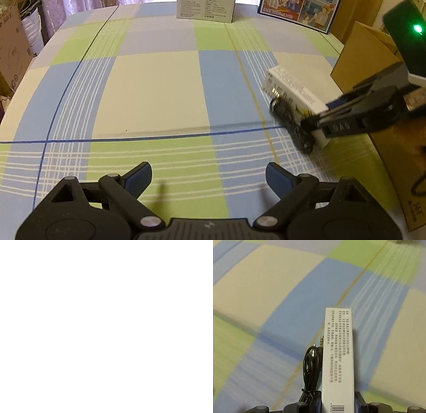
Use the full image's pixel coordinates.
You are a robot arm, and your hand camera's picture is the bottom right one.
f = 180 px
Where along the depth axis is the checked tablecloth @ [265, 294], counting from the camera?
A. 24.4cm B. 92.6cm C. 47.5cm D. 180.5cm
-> A. 24.4cm
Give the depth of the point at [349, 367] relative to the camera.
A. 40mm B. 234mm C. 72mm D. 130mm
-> D. 130mm
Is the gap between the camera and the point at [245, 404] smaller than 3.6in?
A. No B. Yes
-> A. No
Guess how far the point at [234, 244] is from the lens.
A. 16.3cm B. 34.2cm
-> B. 34.2cm
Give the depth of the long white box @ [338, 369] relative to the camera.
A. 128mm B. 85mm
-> A. 128mm
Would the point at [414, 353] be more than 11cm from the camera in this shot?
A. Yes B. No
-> A. Yes
